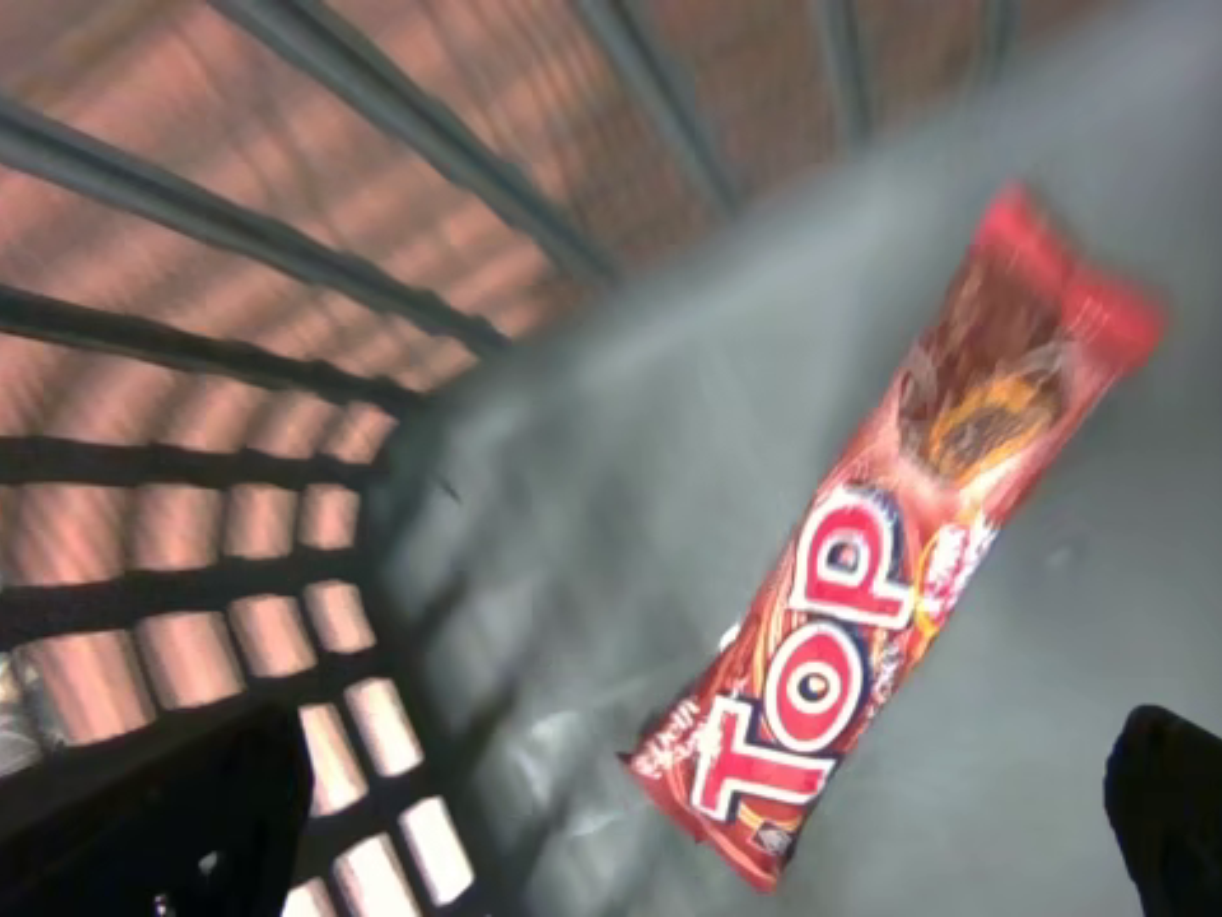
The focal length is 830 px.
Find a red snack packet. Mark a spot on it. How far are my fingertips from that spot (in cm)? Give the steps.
Where the fingertips would meet: pixel (692, 752), depth ~ 9.5 cm
Red snack packet: pixel (1042, 332), depth ~ 20.6 cm
Forward = object depth - fingertip depth = 20.6 - 9.5 = 11.1 cm
Right of the fingertips ~ 8.6 cm
Down from the fingertips ~ -6.5 cm
Total distance = sqrt(forward**2 + right**2 + down**2) = sqrt(11.1**2 + 8.6**2 + (-6.5)**2) = 15.5 cm
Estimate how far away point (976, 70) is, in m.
0.198
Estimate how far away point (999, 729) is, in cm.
20.9
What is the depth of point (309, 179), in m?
0.135
